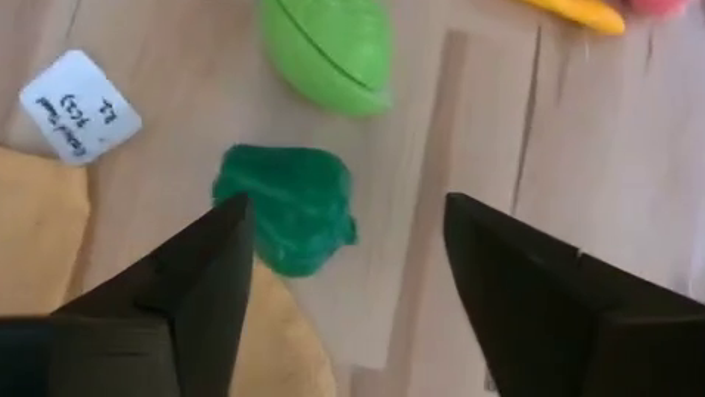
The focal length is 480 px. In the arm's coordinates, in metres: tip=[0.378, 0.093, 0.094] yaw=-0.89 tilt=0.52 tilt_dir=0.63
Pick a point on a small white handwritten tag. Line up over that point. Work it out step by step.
Small white handwritten tag: pixel (84, 115)
Going straight down, the gripper lands at: (340, 211)
Gap right in the picture ≈ -0.107 m
Gap up in the picture ≈ 0.040 m
Picture right, in the arm's axes = (cos(yaw), sin(yaw)) = (cos(-0.89), sin(-0.89)) = (0.629, -0.777)
Picture up, in the arm's axes = (-sin(yaw), cos(yaw)) = (0.777, 0.629)
Move = gap right × picture right + gap up × picture up = -0.107 × (0.629, -0.777) + 0.040 × (0.777, 0.629) = (-0.036, 0.108) m
Target = tip + move = (0.378, 0.093) + (-0.036, 0.108) = (0.342, 0.201) m
Length of the move = √((-0.036)² + 0.108²) = 0.114 m
Lined up already (within 0.02 m)? 0.114 ≥ 0.02, so no
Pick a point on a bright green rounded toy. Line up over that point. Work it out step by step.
Bright green rounded toy: pixel (326, 24)
Going straight down, the gripper lands at: (340, 211)
Gap right in the picture ≈ -0.005 m
Gap up in the picture ≈ 0.066 m
Picture right, in the arm's axes = (cos(yaw), sin(yaw)) = (cos(-0.89), sin(-0.89)) = (0.629, -0.777)
Picture up, in the arm's axes = (-sin(yaw), cos(yaw)) = (0.777, 0.629)
Move = gap right × picture right + gap up × picture up = -0.005 × (0.629, -0.777) + 0.066 × (0.777, 0.629) = (0.048, 0.045) m
Target = tip + move = (0.378, 0.093) + (0.048, 0.045) = (0.426, 0.138) m
Length of the move = √(0.048² + 0.045²) = 0.066 m
Lined up already (within 0.02 m)? 0.066 ≥ 0.02, so no
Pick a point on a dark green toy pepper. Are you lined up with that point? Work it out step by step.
Dark green toy pepper: pixel (294, 179)
Going straight down, the gripper lands at: (340, 211)
Gap right in the picture ≈ -0.016 m
Gap up in the picture ≈ 0.012 m
Picture right, in the arm's axes = (cos(yaw), sin(yaw)) = (cos(-0.89), sin(-0.89)) = (0.629, -0.777)
Picture up, in the arm's axes = (-sin(yaw), cos(yaw)) = (0.777, 0.629)
Move = gap right × picture right + gap up × picture up = -0.016 × (0.629, -0.777) + 0.012 × (0.777, 0.629) = (-0.001, 0.020) m
Target = tip + move = (0.378, 0.093) + (-0.001, 0.020) = (0.377, 0.113) m
Length of the move = √((-0.001)² + 0.020²) = 0.02002 m
Lined up (within 0.02 m)? 0.02002 ≥ 0.02, so no
